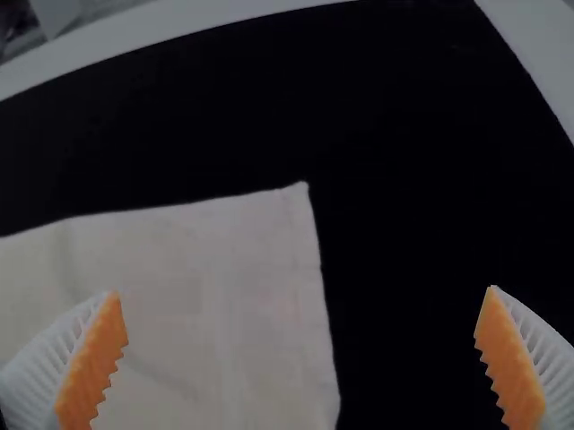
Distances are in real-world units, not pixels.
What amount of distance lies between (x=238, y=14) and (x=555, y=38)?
1.589ft

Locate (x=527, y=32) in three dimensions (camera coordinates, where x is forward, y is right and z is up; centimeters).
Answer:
(55.3, 31.9, 26.1)

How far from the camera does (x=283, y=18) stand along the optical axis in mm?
647

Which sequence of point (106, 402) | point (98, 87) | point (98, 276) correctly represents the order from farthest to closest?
point (98, 87) > point (98, 276) > point (106, 402)

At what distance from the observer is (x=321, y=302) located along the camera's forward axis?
342 mm

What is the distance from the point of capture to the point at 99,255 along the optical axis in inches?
16.34

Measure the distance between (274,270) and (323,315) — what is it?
0.055 metres

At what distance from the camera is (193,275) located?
1.247 feet

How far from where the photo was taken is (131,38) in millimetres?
766

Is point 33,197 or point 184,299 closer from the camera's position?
point 184,299

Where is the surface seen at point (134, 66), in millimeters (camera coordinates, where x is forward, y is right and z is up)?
(650, -230, 227)

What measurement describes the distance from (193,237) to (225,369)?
0.417 feet

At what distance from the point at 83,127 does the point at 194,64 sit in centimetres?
16.5

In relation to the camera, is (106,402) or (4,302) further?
(4,302)

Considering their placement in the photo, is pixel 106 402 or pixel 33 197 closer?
pixel 106 402

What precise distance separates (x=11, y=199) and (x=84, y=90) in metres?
0.213

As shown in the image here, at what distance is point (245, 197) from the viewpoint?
424 mm

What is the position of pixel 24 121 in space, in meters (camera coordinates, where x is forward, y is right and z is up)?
(0.637, -0.411, 0.158)

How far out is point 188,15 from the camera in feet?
2.514

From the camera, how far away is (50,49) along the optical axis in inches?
34.15

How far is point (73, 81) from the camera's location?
67.6cm

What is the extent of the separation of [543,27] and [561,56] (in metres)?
0.083

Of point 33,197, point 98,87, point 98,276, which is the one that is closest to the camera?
point 98,276
